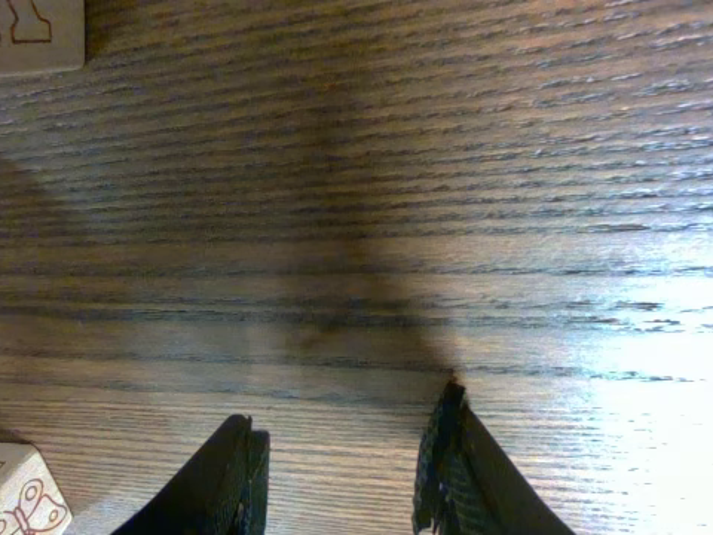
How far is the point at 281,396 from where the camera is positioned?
105 millimetres

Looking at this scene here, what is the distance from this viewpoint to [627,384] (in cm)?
9.0

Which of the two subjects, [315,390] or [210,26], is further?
[315,390]

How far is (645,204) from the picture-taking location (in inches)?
3.04

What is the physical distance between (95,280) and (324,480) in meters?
0.069

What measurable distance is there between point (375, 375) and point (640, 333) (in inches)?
1.88

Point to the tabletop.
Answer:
(443, 223)

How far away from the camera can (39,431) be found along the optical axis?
0.125 m

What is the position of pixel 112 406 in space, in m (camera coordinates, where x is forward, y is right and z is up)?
(0.115, -0.061, -0.035)

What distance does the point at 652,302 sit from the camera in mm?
83

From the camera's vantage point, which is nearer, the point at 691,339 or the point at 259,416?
the point at 691,339

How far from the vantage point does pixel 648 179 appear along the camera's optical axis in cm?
7.6

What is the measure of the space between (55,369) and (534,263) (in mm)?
111

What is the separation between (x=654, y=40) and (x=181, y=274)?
0.087 meters

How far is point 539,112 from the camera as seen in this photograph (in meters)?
0.074

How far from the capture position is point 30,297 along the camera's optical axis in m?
0.105

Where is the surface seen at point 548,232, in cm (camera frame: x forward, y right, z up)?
(8.1, 3.1, 0.6)
